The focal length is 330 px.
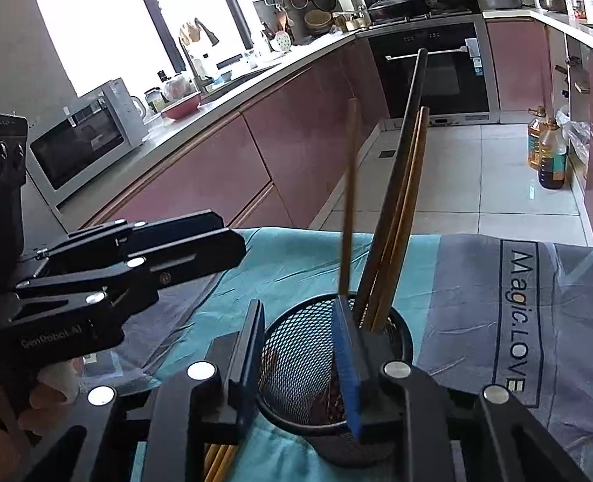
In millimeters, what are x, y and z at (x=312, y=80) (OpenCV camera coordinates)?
(85, -819, 1559)

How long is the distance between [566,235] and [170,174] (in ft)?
4.949

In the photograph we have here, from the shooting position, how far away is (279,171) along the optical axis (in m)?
1.348

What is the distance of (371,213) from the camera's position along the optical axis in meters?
1.659

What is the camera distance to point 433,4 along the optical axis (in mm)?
1639

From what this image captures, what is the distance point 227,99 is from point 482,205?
121.7cm

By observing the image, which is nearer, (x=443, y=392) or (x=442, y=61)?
(x=443, y=392)

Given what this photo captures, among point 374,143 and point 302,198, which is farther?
point 374,143

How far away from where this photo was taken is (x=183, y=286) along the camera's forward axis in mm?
421

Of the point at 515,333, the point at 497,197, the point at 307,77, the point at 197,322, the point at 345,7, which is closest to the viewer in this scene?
the point at 515,333

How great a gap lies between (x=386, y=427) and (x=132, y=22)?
195.1 cm

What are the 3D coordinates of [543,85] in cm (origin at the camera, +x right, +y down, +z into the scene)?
(159.4, -98.1, 151.3)

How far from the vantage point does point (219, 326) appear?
0.346 metres

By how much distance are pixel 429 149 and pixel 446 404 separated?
2.135 metres

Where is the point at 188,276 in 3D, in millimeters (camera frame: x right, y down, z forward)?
(-45, 15, 133)

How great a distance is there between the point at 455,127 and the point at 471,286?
219.2cm

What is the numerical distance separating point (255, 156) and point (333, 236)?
3.016 feet

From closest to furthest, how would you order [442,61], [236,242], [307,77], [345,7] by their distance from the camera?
[236,242]
[307,77]
[442,61]
[345,7]

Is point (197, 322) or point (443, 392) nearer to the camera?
point (443, 392)

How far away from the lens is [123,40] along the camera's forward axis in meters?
1.303

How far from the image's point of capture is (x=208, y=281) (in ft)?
1.346

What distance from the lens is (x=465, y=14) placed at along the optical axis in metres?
1.500

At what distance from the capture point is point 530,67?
148.9 cm
